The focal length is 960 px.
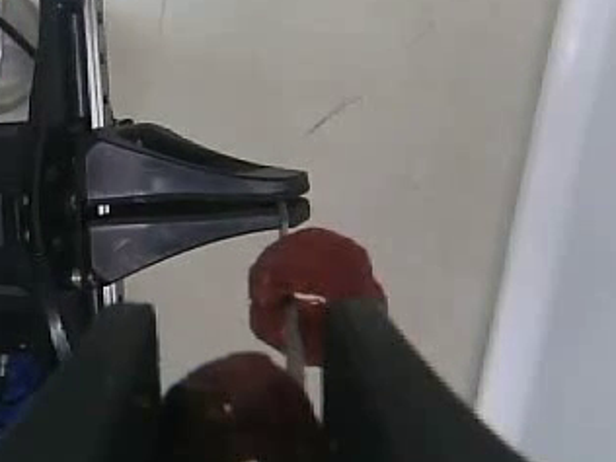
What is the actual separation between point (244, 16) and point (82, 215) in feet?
1.440

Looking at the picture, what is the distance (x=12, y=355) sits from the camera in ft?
4.316

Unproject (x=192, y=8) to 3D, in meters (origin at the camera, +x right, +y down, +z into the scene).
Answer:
(-0.095, -0.183, 0.775)

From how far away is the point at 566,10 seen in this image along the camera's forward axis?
36.0 centimetres

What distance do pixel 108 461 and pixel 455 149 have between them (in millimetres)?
365

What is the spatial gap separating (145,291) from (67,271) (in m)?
0.593

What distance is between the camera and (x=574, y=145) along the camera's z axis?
1.193 ft

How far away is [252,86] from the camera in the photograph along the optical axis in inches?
25.62

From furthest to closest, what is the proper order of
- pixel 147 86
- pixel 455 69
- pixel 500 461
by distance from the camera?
pixel 147 86 > pixel 455 69 > pixel 500 461

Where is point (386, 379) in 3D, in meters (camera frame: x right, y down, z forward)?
(0.008, 0.014, 0.098)

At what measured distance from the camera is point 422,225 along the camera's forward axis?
45.8cm

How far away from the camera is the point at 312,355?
5.19 inches

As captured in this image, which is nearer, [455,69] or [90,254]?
[90,254]

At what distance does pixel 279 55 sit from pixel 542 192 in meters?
0.276

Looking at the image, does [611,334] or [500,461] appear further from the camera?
[611,334]

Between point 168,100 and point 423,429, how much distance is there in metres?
0.753

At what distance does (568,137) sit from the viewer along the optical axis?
1.197 feet

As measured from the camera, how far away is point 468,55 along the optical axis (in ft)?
1.406

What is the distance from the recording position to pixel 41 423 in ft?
0.288

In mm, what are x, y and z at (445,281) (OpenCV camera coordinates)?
(61, 22, 440)

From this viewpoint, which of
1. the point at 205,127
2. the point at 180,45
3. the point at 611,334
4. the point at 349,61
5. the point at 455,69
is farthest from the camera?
the point at 180,45

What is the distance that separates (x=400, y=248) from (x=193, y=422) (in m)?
0.364

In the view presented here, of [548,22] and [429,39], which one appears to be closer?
[548,22]
